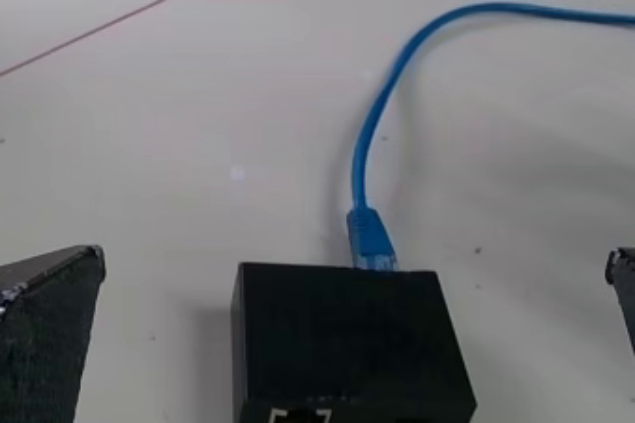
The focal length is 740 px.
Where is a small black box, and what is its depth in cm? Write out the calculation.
Position in the image: (347, 354)
Opposite edges: (233, 354), (459, 354)
Apparent span = 459 - 233 = 226 px
Physical span ≈ 5.2 cm
Distance = focal length * physical span / apparent span = 740 * 5.2 / 226 = 17.0 cm
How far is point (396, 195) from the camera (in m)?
0.237
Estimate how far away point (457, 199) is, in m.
0.241
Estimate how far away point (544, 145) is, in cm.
27.4
